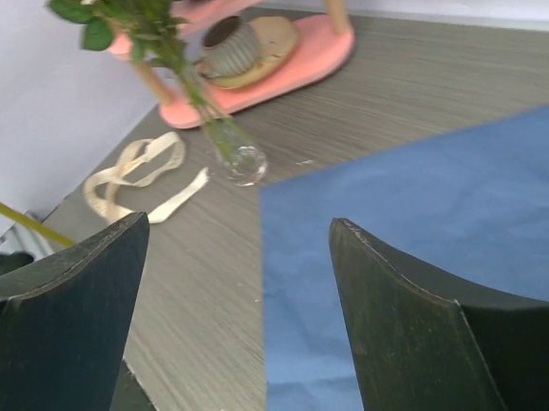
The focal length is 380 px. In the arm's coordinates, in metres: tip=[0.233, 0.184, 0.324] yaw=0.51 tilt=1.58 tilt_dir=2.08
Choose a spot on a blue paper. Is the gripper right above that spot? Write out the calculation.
Blue paper: at (458, 199)
Going straight down, the gripper lands at: (371, 387)
Gap right in the image ≈ 0.138 m
Gap up in the image ≈ 0.182 m
Image right, in the arm's axes = (cos(yaw), sin(yaw)) = (cos(0.51), sin(0.51)) = (0.873, 0.488)
Image up, in the arm's axes = (-sin(yaw), cos(yaw)) = (-0.488, 0.873)
Move = gap right × image right + gap up × image up = 0.138 × (0.873, 0.488) + 0.182 × (-0.488, 0.873) = (0.032, 0.226) m
Goal = tip + move = (0.233, 0.184) + (0.032, 0.226) = (0.265, 0.410) m
Distance to move = √(0.032² + 0.226²) = 0.228 m
Lined up (within 0.02 m)? 0.228 ≥ 0.02, so no
